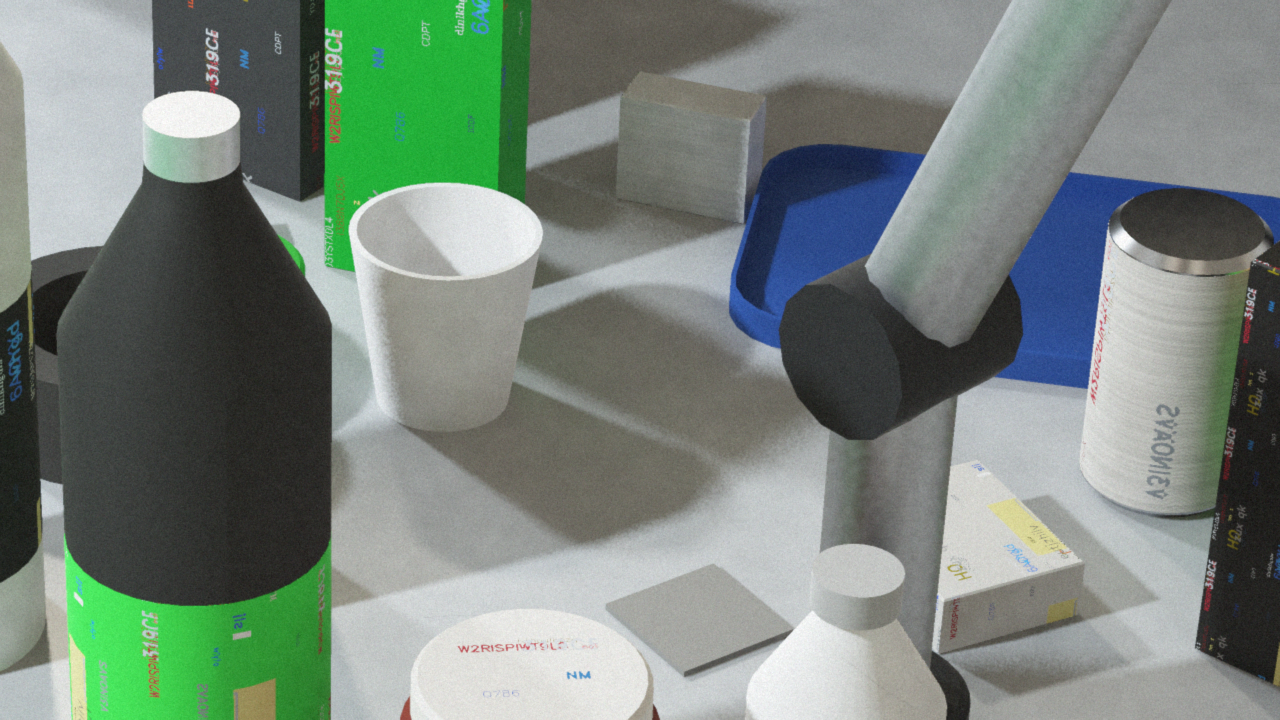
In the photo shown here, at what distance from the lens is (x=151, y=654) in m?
1.295

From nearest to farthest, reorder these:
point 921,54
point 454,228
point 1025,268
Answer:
point 454,228, point 1025,268, point 921,54

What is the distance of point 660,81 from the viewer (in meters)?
1.817

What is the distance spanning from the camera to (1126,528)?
1.622 m

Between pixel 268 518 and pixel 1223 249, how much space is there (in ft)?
1.538

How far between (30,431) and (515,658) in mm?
281

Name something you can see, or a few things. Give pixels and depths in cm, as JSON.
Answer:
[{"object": "can", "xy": [1167, 348], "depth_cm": 158.3}, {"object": "box", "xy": [690, 146], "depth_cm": 180.5}]

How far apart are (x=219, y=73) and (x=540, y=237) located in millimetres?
241

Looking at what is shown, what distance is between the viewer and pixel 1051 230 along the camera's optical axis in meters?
1.820

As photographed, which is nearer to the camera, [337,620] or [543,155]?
[337,620]

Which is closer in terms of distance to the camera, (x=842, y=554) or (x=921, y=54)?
(x=842, y=554)

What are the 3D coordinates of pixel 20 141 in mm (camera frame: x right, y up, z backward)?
(-220, 78, -1414)

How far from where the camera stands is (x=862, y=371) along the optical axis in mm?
1358

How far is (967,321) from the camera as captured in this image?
1351 millimetres

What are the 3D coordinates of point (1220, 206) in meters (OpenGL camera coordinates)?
(0.233, 0.062, -1.603)

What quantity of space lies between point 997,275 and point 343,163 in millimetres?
478

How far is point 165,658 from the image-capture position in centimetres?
129.4

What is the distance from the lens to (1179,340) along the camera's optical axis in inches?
62.22
